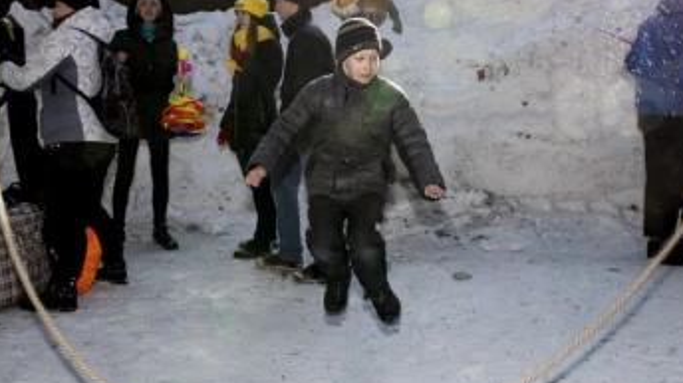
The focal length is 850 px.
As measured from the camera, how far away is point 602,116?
424 inches

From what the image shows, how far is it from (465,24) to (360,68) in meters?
8.48

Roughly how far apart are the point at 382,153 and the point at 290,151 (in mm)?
1994

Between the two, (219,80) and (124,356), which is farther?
(219,80)

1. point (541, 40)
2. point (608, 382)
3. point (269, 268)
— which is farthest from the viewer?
point (541, 40)

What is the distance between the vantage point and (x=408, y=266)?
7.93 metres

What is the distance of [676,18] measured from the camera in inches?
294

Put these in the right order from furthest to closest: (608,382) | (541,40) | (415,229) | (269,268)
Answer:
(541,40) > (415,229) > (269,268) > (608,382)

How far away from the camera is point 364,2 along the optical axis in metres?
9.98

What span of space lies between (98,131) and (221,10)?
30.9 feet

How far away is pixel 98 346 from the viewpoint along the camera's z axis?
5493 mm

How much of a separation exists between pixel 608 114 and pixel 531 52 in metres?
1.43

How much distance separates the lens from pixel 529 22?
1257cm

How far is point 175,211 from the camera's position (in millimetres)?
10233

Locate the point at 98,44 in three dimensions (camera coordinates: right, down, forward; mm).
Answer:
(-1741, -1052, 6101)

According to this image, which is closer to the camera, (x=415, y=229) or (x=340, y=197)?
(x=340, y=197)

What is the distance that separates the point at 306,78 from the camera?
694 cm

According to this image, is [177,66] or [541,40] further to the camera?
[541,40]

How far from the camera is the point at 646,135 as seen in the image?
7.78 meters

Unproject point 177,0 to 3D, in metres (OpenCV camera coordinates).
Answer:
(-3.00, -3.49, 15.59)

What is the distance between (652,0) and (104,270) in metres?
9.84

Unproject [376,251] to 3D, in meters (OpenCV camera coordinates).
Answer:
(0.20, 0.34, 4.95)

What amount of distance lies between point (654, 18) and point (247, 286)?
14.1 ft
